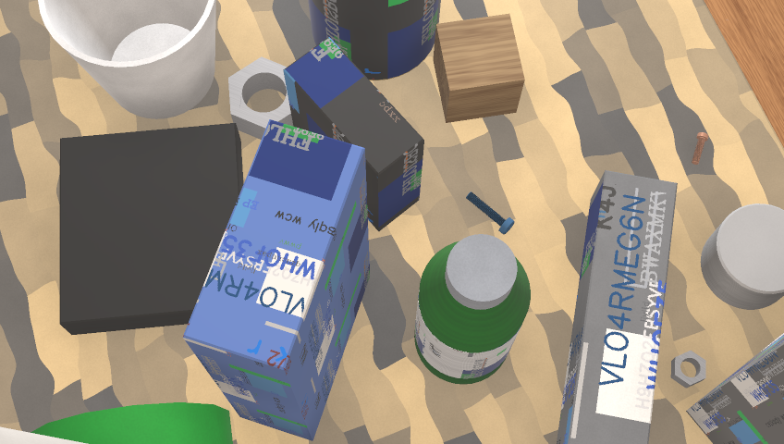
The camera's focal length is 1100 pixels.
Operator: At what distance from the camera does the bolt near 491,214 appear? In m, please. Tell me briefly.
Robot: Estimated at 0.60 metres.
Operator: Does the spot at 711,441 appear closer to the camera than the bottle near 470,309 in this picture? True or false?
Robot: False.
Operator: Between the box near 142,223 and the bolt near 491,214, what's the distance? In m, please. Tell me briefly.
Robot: Close to 0.19 metres.
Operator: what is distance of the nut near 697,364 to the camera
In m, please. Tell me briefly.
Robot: The depth is 0.57 metres.
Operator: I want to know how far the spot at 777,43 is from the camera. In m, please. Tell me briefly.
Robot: I'd say 1.62 metres.
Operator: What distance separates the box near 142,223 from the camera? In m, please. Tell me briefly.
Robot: I'd estimate 0.58 metres.
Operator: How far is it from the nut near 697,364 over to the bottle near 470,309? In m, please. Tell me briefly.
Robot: Somewhere around 0.16 metres.
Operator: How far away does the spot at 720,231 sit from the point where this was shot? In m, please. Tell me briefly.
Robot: That's 0.57 metres.
